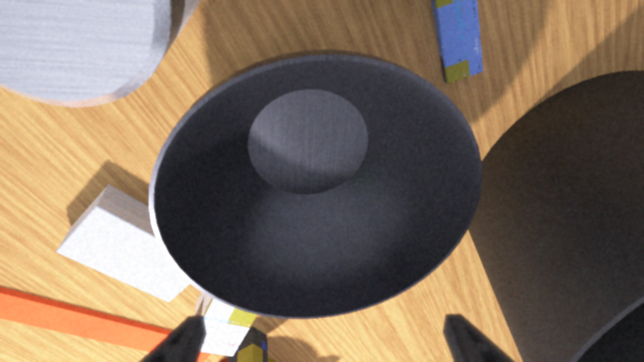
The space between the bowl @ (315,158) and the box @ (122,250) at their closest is 0.049m.
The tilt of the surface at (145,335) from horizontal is 1°.
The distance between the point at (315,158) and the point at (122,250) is 0.155m.
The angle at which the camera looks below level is 54°.
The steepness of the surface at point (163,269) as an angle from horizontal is 0°.
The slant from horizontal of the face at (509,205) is 82°.
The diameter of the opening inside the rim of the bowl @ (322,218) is 0.172m.
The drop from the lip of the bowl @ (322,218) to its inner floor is 0.077m.
